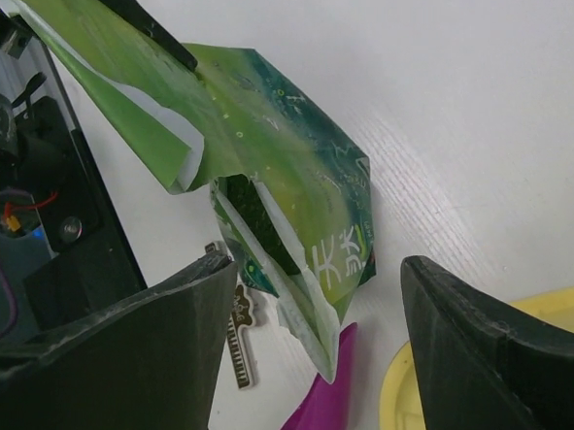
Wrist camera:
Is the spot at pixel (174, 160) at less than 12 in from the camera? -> yes
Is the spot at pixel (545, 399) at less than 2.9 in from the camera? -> yes
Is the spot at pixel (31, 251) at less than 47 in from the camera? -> yes
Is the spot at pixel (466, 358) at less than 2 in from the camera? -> no
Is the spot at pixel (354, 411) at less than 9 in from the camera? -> no
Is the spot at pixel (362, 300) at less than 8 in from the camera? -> no
